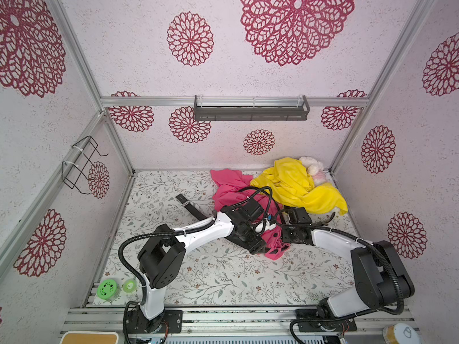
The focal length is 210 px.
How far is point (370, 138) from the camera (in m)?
0.98
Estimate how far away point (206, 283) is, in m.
0.84
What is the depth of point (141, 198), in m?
1.11
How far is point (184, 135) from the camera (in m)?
1.10
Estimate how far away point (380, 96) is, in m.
0.91
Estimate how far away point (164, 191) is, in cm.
114.0
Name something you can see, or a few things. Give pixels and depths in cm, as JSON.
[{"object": "white pink plush toy", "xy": [320, 175], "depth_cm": 106.9}]
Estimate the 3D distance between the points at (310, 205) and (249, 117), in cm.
48.0
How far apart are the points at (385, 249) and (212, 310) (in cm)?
59.6
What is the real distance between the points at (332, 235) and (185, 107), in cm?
80.0
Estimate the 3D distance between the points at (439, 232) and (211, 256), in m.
0.78
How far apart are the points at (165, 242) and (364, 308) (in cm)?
51.0
